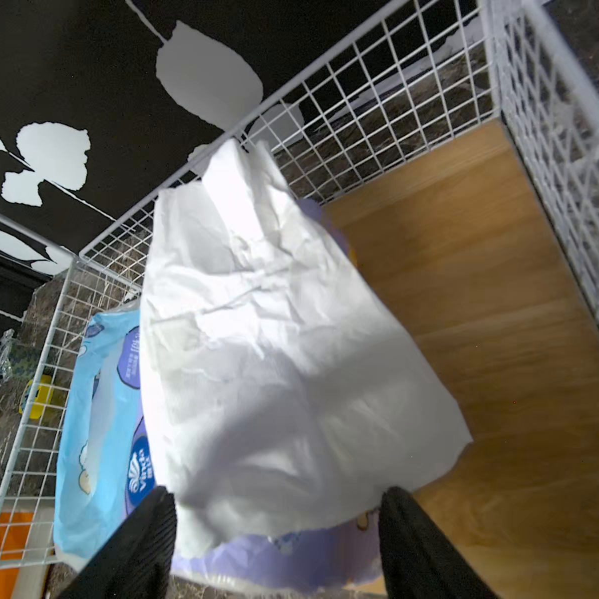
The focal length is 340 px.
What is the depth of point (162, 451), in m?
0.106
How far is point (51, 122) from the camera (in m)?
0.333
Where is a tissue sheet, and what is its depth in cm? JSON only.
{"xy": [262, 335], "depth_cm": 11.2}
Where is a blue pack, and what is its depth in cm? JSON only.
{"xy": [105, 472], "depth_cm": 18.9}
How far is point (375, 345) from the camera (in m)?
0.106
